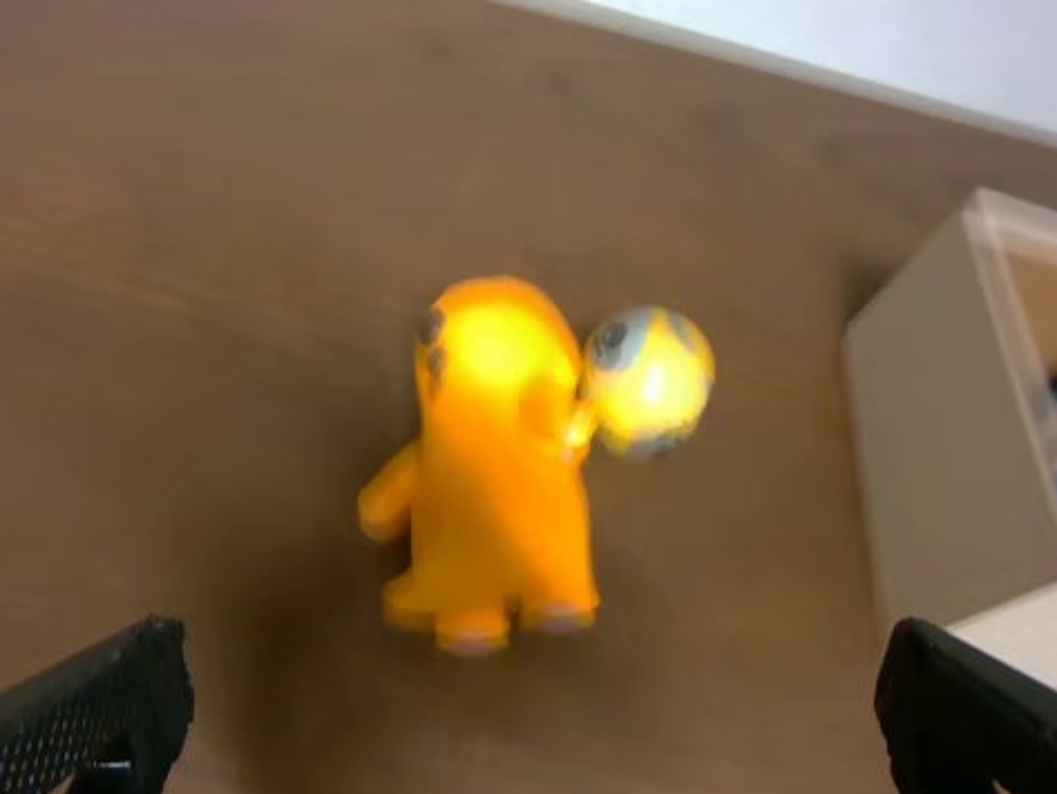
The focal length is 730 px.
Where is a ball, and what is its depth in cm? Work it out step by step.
Position in the image: (646, 379)
Edges: (648, 307), (648, 455)
Apparent span = 455 - 307 = 148 px
Real span ≈ 6.4 cm
Depth = focal length * real span / apparent span = 730 * 6.4 / 148 = 31.6 cm
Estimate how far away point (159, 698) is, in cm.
9.0
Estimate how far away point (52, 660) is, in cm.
24.3
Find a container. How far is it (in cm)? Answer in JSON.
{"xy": [944, 426], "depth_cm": 30.8}
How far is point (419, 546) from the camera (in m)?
0.260
